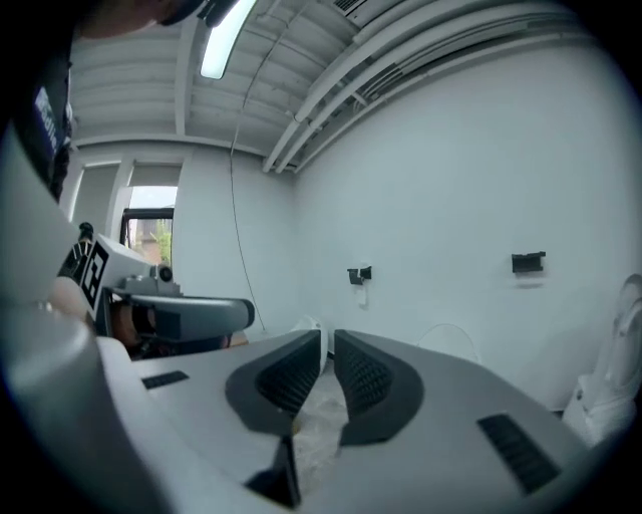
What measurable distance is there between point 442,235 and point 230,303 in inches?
42.10

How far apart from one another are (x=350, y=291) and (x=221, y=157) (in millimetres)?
2305

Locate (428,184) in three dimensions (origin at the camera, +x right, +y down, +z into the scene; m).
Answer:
(0.691, -0.473, 0.825)

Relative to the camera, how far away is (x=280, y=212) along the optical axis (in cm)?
199.8

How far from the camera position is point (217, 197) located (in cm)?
153.0

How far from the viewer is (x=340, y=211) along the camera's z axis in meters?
1.45

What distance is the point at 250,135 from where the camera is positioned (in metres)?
1.59

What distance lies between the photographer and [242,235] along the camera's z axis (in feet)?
5.51

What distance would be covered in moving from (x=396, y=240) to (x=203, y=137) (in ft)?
7.87

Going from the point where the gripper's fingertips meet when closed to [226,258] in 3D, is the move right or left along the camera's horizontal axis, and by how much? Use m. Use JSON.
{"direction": "left", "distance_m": 1.108}

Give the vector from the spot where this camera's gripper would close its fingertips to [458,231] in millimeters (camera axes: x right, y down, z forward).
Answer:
(802, -198, 605)

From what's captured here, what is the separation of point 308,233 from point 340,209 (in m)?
0.59

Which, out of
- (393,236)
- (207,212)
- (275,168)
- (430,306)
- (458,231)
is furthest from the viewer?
(275,168)

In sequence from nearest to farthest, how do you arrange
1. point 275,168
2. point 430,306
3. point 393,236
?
point 430,306 < point 393,236 < point 275,168

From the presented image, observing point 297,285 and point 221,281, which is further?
point 297,285

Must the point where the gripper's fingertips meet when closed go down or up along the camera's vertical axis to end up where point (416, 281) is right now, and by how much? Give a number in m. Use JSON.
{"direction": "down", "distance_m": 0.121}

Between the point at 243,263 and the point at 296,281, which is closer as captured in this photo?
the point at 243,263

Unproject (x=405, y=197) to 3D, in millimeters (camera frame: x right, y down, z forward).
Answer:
(580, -417, 958)

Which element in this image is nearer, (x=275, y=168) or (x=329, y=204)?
(x=329, y=204)

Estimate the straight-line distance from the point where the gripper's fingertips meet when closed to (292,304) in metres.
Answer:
1.98

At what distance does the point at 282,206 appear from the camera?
6.640 feet

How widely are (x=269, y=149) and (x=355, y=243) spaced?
1.79m

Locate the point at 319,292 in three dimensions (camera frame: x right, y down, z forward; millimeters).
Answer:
(-52, 434, 1753)

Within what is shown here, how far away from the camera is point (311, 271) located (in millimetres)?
1858

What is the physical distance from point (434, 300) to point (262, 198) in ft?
7.01

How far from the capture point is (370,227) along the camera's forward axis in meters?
1.20

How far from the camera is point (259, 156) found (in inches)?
73.77
